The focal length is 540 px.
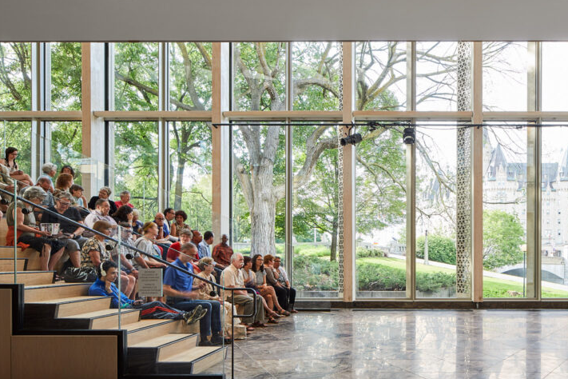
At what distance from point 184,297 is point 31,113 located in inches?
329

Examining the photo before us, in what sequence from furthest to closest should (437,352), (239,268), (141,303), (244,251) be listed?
(244,251) > (239,268) > (437,352) > (141,303)

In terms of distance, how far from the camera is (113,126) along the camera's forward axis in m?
12.4

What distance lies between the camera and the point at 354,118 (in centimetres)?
1233

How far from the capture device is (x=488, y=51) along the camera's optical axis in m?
12.6

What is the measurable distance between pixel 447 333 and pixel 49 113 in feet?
30.9

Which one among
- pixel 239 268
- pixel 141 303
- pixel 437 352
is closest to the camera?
pixel 141 303

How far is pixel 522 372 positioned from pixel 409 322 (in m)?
3.87

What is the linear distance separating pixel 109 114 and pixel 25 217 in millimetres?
6949

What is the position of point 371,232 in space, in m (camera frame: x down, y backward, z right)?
(0.96, -12.27, 1.97)

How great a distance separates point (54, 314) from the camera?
206 inches

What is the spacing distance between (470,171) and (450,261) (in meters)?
2.05

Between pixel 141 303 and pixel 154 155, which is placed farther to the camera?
pixel 154 155

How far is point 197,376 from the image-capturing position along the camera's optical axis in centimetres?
530

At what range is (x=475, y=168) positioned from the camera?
1213cm

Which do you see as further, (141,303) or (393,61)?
(393,61)

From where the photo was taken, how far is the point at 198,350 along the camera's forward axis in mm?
5503

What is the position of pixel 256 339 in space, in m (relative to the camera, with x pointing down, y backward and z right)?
(2.18, -7.99, -0.40)

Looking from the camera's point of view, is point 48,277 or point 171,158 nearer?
point 48,277

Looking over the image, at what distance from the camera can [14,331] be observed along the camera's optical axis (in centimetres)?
515

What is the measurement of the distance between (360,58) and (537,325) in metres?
6.69

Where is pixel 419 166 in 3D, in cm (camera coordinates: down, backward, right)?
(-52, -1235, 307)

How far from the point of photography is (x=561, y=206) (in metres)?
12.4
